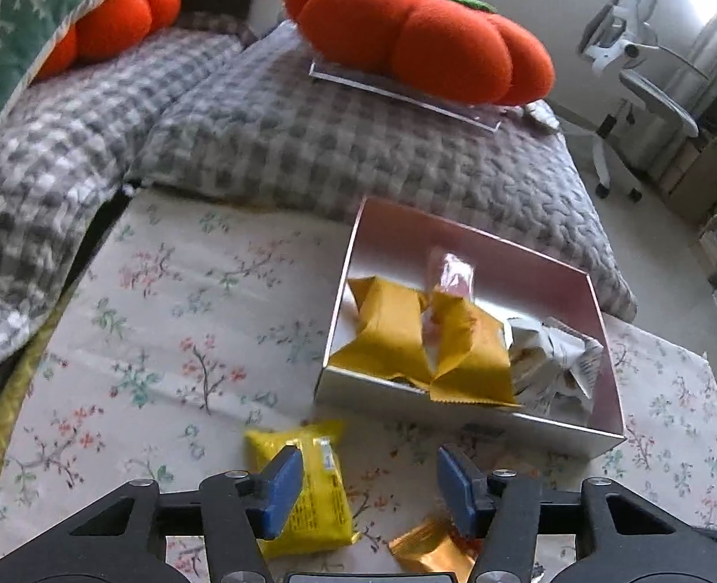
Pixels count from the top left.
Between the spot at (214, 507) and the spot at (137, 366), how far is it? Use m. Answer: 0.238 metres or so.
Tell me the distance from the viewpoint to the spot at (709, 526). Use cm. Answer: About 30.5 centimetres.
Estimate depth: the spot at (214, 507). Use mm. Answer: Depth: 79 millimetres.
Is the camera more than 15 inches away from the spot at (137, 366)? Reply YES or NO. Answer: NO
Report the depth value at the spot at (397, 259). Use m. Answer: Somewhere near 0.418 metres.
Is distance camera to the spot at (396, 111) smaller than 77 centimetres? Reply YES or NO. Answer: YES
